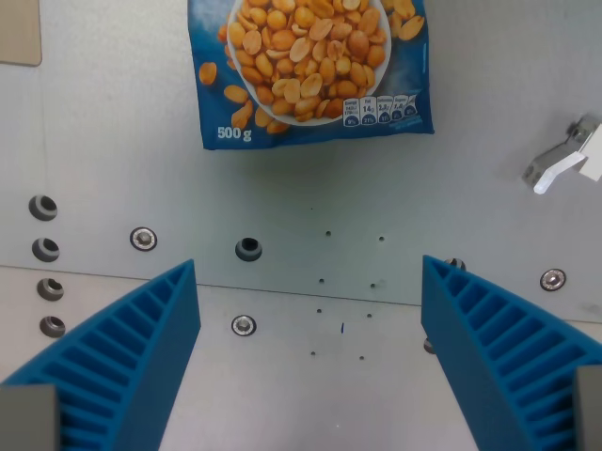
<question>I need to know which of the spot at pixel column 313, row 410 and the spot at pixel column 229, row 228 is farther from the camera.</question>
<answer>spot at pixel column 313, row 410</answer>
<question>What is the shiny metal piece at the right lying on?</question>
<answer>The shiny metal piece is lying on the grey table surface.</answer>
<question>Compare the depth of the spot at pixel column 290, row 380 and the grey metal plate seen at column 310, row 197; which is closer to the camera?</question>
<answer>grey metal plate seen at column 310, row 197</answer>
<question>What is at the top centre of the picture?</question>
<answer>A bag of peanuts</answer>
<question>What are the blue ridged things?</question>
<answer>They are the fingers of the robot's gripper.</answer>
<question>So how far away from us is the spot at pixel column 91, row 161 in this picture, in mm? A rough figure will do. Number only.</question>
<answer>359</answer>
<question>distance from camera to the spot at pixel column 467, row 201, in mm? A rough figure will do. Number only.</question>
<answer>371</answer>
